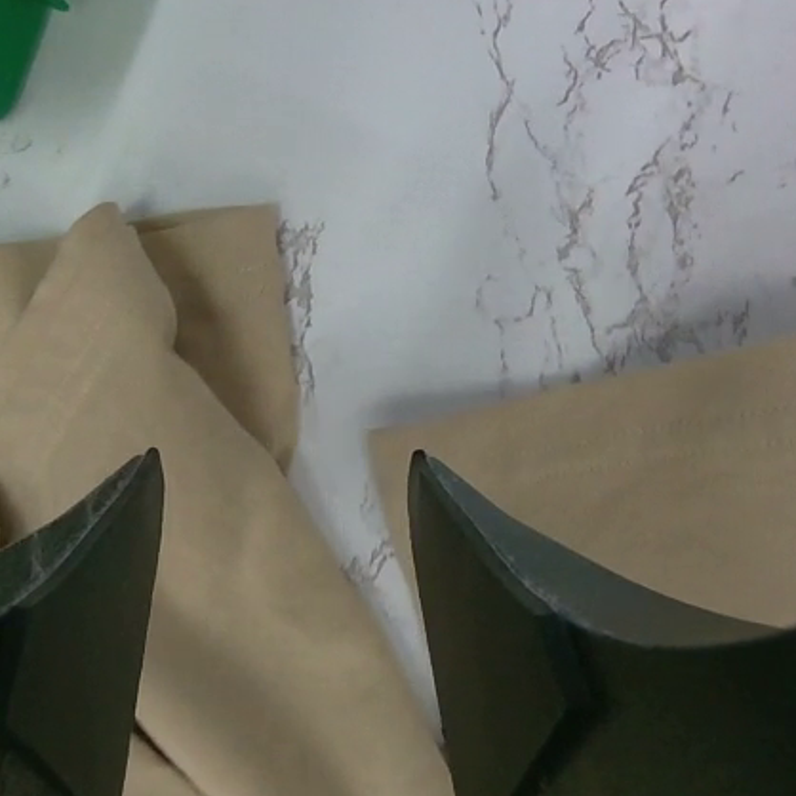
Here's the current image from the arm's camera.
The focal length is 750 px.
Seen from the wrist camera, the tan cloth at (736, 482) is offset from the fingertips by 11.2 centimetres to the right.
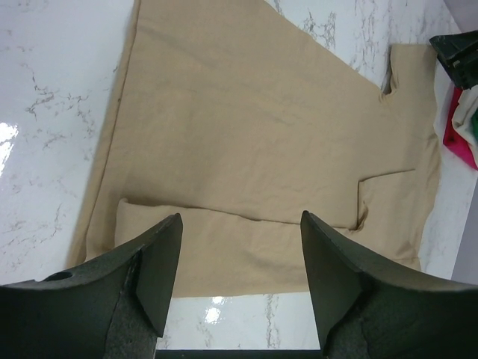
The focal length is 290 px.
Seen from the wrist camera, the tan cloth at (244, 121) is offset from the fingertips by 0.4 centimetres to the right.
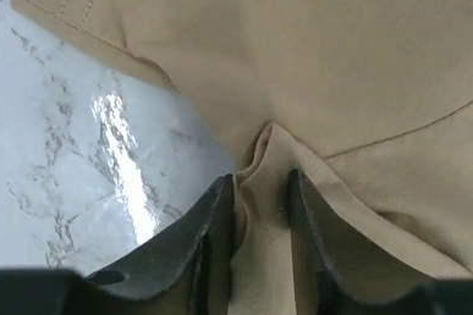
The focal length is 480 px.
Seen from the wrist camera, the tan cloth at (407, 10) is offset from the fingertips by 4.5 centimetres to the right.
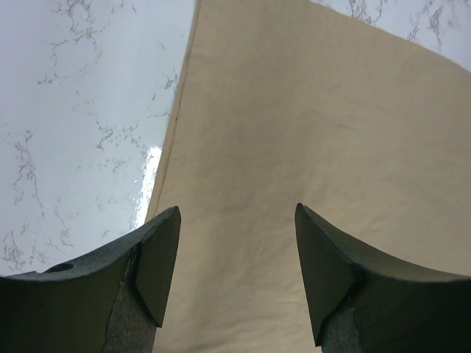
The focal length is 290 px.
Seen from the wrist camera, the tan cloth at (310, 107) is offset from the fingertips by 8.4 centimetres to the right.
